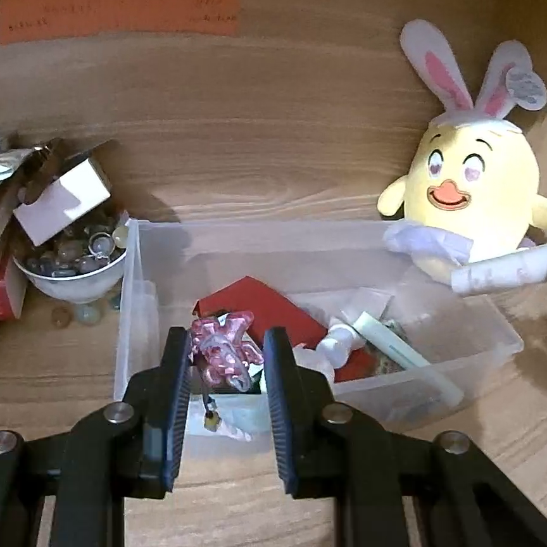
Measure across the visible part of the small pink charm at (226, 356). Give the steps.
Real size: about 4.3 cm
Edge pixels: (218, 317), (232, 385)
Size in the image = sqrt((232 - 218)^2 + (385 - 317)^2) = 69 px
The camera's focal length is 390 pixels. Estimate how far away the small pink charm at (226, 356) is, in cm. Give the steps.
Distance = focal length * real size / size in the image = 390 * 4.3 / 69 = 24.3 cm
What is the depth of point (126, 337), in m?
0.195
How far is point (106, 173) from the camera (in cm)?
34.4
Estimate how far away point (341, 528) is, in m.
0.051
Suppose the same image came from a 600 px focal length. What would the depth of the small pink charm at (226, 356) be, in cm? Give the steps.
Distance = focal length * real size / size in the image = 600 * 4.3 / 69 = 37.4 cm
